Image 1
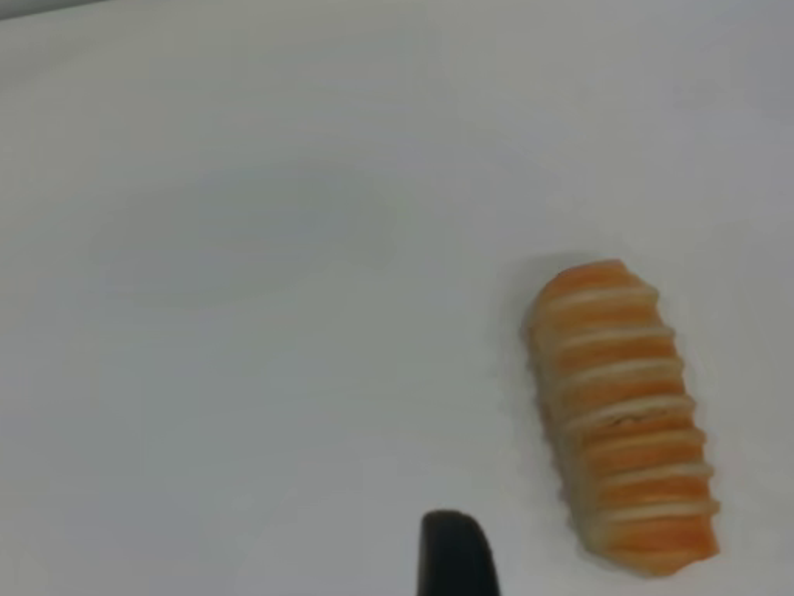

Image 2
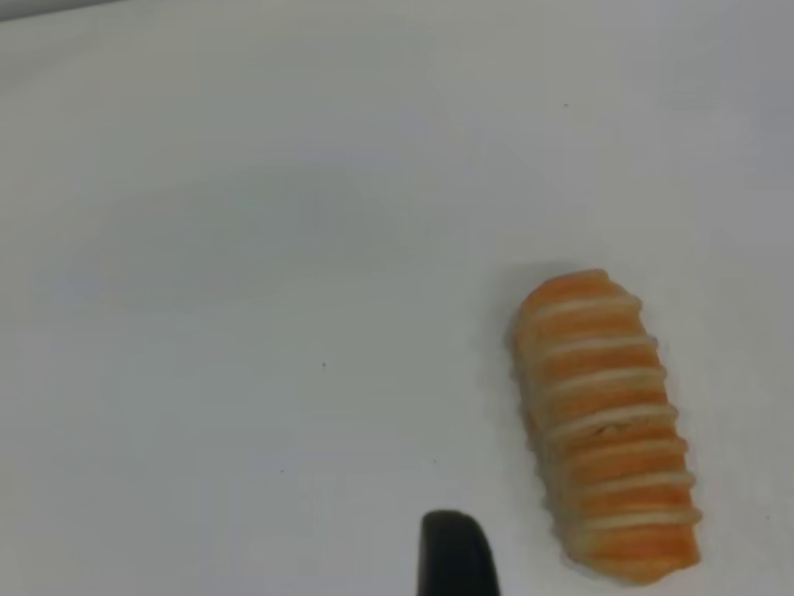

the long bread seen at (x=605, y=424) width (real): 67 millimetres
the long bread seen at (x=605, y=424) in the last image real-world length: 147 millimetres
